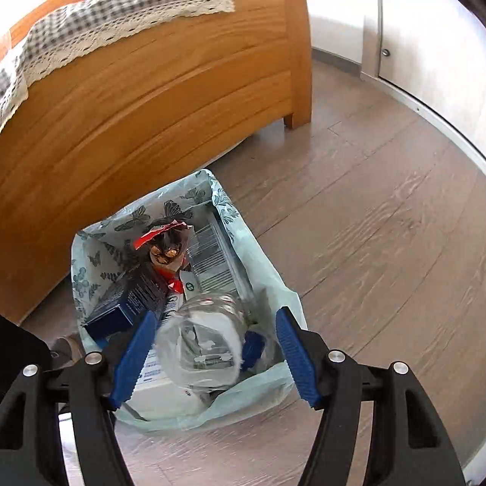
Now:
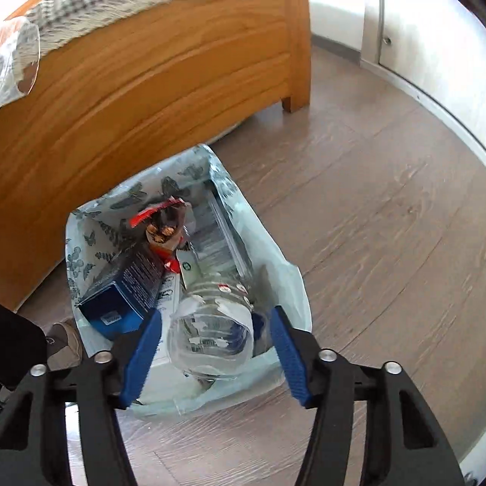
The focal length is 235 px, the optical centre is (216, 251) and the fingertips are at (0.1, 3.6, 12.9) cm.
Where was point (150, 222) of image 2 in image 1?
[154, 244]
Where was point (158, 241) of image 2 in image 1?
[162, 262]
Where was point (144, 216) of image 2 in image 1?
[147, 238]
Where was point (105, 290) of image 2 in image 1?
[110, 312]
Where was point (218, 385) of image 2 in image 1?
[220, 403]
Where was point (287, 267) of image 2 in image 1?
[286, 293]
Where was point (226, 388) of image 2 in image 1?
[228, 407]
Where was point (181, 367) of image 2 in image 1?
[183, 384]
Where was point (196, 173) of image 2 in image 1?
[198, 196]
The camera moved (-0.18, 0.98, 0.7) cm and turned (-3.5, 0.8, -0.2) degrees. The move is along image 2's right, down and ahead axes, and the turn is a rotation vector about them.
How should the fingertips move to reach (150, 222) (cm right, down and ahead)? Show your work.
Same point in image 1: (154, 244)
Lens distortion: small
Without the rotation = (154, 244) rotated by (3.5, -0.8, 0.2) degrees = (150, 229)
Shift in y = 229 - 222 = 7 px, too small to triangulate
Depth by eye ~ 29.2 cm
Right of the camera ~ -8.5 cm
Down from the camera ~ -3.8 cm
From the fingertips = (right, down, depth) - fingertips = (-8.5, -3.8, 29.2) - (0.1, 3.6, 12.9) = (-8.6, -7.4, 16.3) cm
Is that point where the fingertips would close? no
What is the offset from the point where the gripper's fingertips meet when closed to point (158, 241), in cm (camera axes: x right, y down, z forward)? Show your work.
Same point in image 1: (162, 262)
Lens distortion: small
Without the rotation = (162, 262) rotated by (3.5, -0.8, 0.2) degrees = (159, 247)
Shift in y = 247 - 241 = 6 px, too small to triangulate
Depth by eye ~ 30.7 cm
Right of the camera = (x - centre x) * depth / focal length = (158 - 216) * 30.7 / 235 = -7.6 cm
Down from the camera = (y - centre y) * depth / focal length = (241 - 251) * 30.7 / 235 = -1.3 cm
From the fingertips = (right, down, depth) - fingertips = (-7.6, -1.3, 30.7) - (0.1, 3.6, 12.9) = (-7.7, -4.9, 17.8) cm
Is that point where the fingertips would close? no
